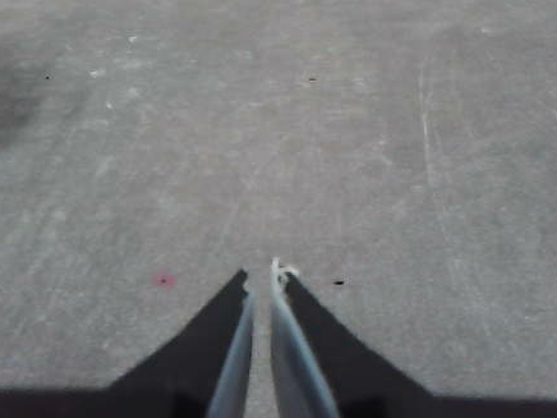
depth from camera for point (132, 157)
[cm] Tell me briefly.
Maybe 38.6 centimetres.

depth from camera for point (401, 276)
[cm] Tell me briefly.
Maybe 30.1 centimetres.

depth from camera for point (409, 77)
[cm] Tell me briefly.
Maybe 49.1 centimetres.

